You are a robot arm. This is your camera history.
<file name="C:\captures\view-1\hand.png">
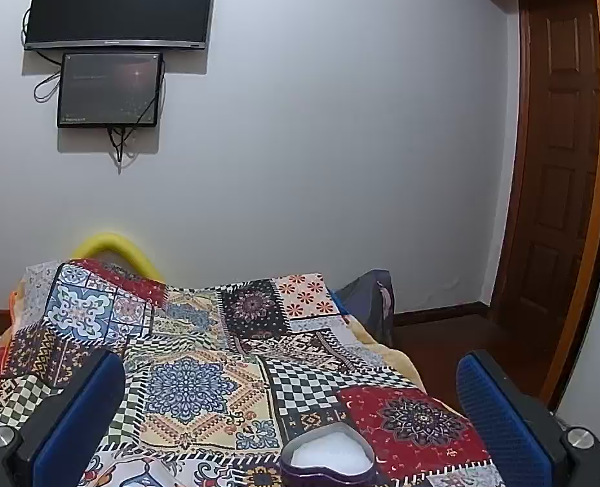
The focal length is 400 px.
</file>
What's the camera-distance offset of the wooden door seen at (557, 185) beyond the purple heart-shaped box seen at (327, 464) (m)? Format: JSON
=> {"estimate_m": 1.37}
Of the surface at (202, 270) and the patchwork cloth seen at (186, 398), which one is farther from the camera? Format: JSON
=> {"estimate": "surface at (202, 270)"}
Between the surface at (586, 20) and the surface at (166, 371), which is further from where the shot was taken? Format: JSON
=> {"estimate": "surface at (586, 20)"}
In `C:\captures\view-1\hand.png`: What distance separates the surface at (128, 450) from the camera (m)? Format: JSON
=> {"estimate_m": 0.35}
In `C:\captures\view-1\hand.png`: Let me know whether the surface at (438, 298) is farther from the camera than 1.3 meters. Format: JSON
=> {"estimate": true}
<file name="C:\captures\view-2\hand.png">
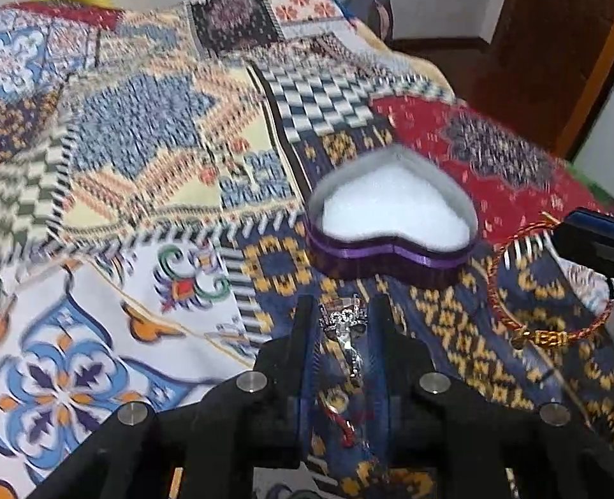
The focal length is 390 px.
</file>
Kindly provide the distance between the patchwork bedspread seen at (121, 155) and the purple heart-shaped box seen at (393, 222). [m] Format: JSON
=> {"estimate_m": 0.20}
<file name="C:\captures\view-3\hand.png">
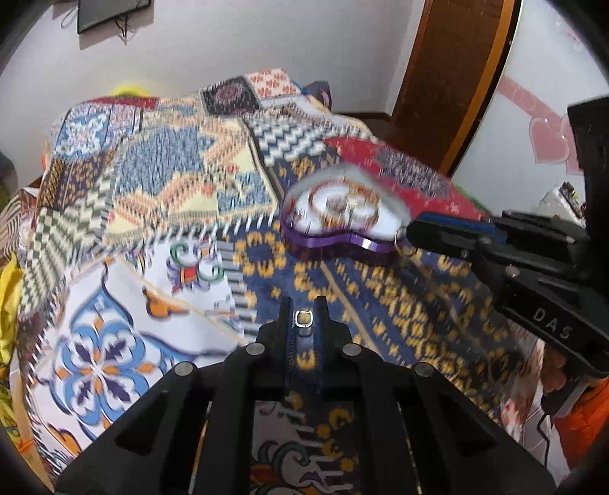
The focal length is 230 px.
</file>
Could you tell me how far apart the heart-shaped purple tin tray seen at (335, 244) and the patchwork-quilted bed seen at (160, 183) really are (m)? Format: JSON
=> {"estimate_m": 0.18}
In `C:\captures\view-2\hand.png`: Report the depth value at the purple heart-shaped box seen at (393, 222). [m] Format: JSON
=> {"estimate_m": 0.23}
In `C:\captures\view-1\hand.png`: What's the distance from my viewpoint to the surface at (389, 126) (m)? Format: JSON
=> {"estimate_m": 1.77}
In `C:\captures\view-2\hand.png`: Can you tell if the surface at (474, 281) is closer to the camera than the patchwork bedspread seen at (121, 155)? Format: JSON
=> {"estimate": true}
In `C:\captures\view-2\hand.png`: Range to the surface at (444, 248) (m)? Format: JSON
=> {"estimate_m": 0.20}
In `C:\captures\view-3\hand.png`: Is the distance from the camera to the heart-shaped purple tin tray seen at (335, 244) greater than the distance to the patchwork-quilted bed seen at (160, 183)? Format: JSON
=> {"estimate": false}
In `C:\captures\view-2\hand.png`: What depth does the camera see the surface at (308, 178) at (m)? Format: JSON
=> {"estimate_m": 0.28}
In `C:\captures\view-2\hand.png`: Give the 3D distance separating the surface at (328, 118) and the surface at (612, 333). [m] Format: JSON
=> {"estimate_m": 0.28}
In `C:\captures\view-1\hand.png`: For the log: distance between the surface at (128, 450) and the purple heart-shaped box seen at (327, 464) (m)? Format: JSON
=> {"estimate_m": 0.21}
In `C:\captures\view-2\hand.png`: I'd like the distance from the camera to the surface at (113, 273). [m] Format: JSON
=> {"estimate_m": 0.21}
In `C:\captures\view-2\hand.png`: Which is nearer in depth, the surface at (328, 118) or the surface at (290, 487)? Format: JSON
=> {"estimate": "surface at (290, 487)"}
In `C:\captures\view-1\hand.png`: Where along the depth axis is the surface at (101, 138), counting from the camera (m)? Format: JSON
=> {"estimate_m": 1.36}
